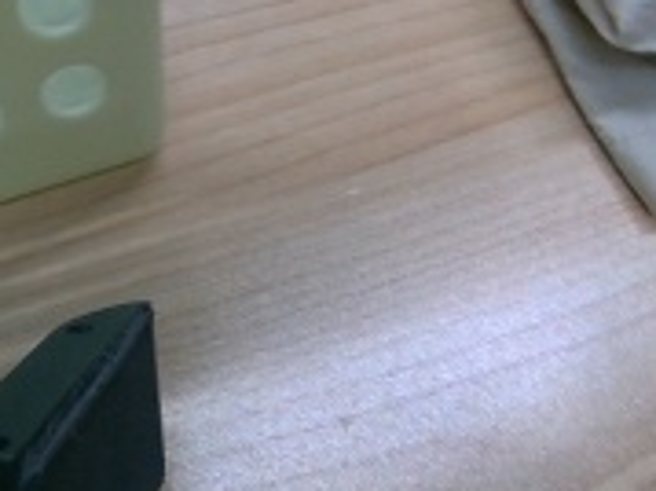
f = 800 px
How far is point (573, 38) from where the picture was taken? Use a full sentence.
From the viewpoint of this photo, point (573, 38) is 0.161 meters away.
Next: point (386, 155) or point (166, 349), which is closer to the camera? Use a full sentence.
Of the two, point (386, 155) and point (166, 349), the one nearest the camera is point (166, 349).
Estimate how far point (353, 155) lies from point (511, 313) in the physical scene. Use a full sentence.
From point (511, 313) to point (353, 155) it is 0.041 meters.
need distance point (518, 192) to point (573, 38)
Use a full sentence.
The direct distance between point (518, 192) and point (573, 38) works out to 0.040 meters.
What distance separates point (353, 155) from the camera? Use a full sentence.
The camera depth at point (353, 155) is 0.145 meters.
